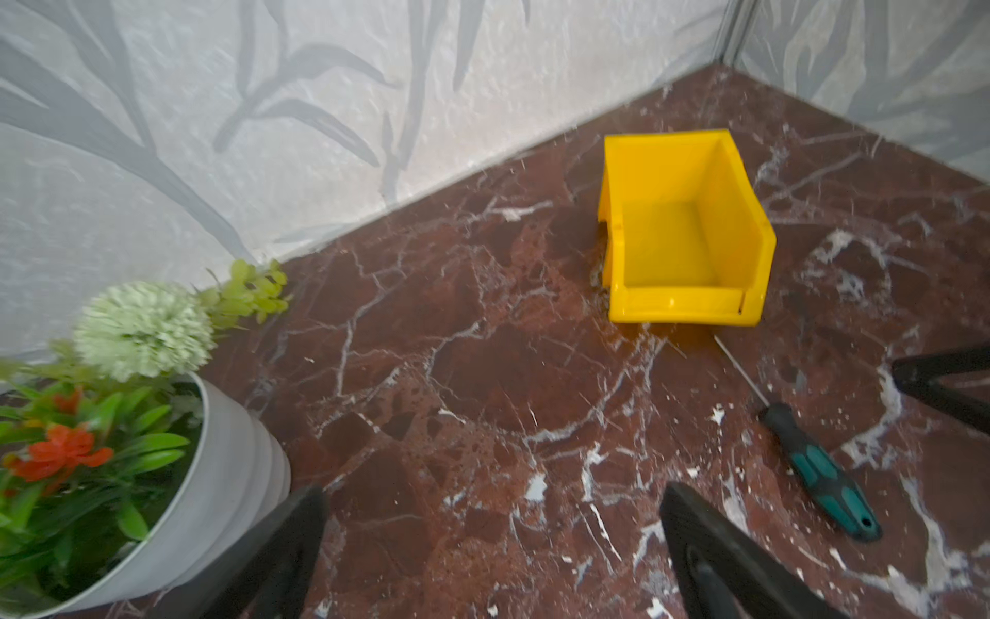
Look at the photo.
Lateral shift needed to align the end effector with the small bright yellow plastic bin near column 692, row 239? -> 0.214 metres right
The screwdriver vs. the white flower pot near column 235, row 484 — which is nearer the gripper? -> the white flower pot
Would the hand remain short of the small bright yellow plastic bin following a 0.2 metres forward move along its axis? -> yes
